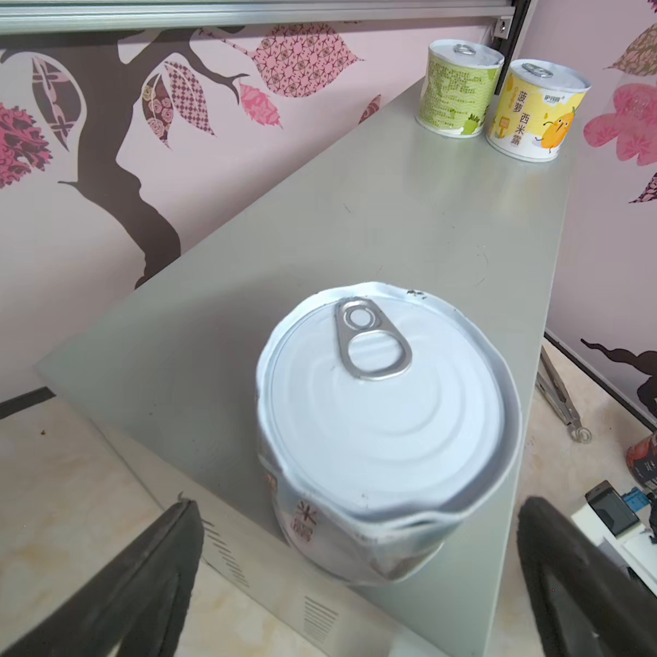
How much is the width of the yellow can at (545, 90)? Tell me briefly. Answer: Measured across, the yellow can at (545, 90) comes to 6.9 cm.
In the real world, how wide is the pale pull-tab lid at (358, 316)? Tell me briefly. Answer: The pale pull-tab lid at (358, 316) is roughly 2.0 cm across.
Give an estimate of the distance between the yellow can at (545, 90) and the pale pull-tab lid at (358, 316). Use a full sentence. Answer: As the crow flies, the yellow can at (545, 90) to the pale pull-tab lid at (358, 316) is 31.7 cm.
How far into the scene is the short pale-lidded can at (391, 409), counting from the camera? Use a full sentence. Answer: In camera coordinates, the short pale-lidded can at (391, 409) has a depth of 10.0 cm.
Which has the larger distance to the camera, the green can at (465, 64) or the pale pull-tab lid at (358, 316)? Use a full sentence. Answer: For the green can at (465, 64) versus the pale pull-tab lid at (358, 316), the deeper object is the green can.
